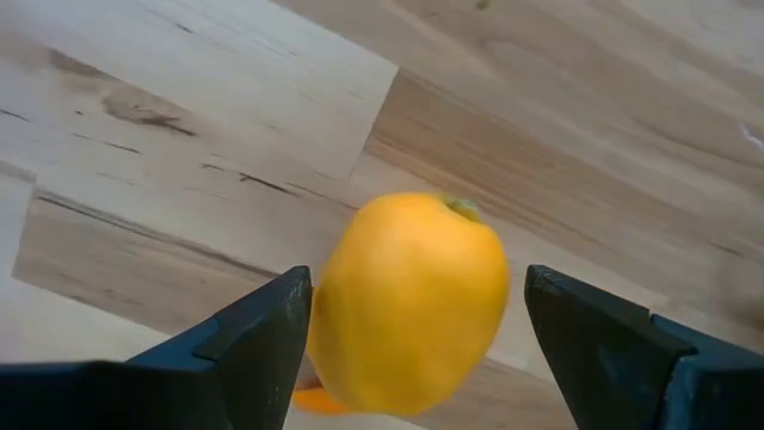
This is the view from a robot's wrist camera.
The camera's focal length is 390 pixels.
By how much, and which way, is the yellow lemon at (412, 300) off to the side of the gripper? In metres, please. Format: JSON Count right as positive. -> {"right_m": -0.005}
